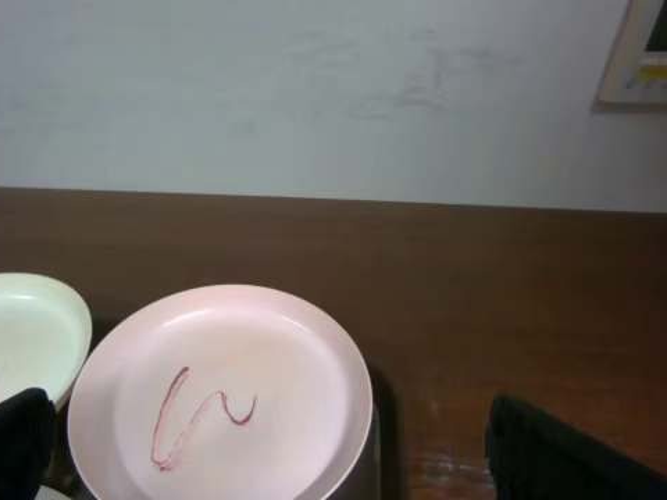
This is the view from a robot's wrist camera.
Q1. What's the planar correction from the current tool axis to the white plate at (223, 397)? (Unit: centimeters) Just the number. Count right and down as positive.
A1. [-2.9, 13.9]

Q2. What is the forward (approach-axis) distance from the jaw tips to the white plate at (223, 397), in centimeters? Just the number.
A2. 15.4

